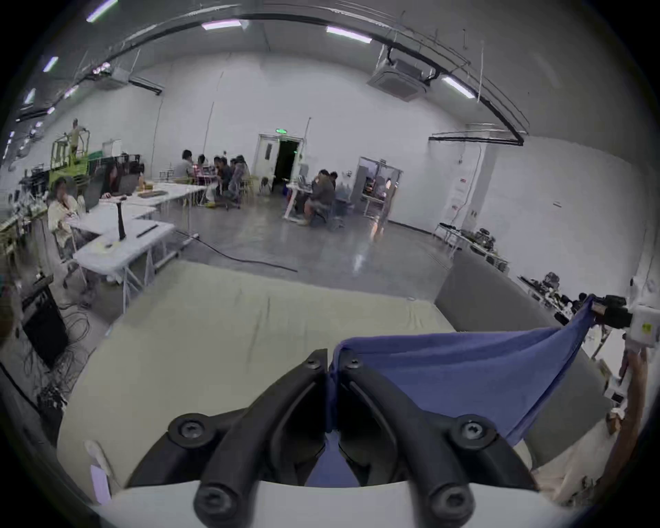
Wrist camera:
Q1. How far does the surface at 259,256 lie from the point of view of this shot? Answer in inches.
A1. Estimated at 95.8 inches.

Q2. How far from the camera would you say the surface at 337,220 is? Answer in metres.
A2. Somewhere near 5.301 metres.

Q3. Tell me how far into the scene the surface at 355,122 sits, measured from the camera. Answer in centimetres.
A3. 548.5 centimetres from the camera.

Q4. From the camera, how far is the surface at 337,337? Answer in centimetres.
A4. Estimated at 92.2 centimetres.

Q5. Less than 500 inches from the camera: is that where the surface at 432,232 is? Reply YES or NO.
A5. YES.

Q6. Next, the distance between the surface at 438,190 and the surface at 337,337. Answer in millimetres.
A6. I'd say 8071 millimetres.

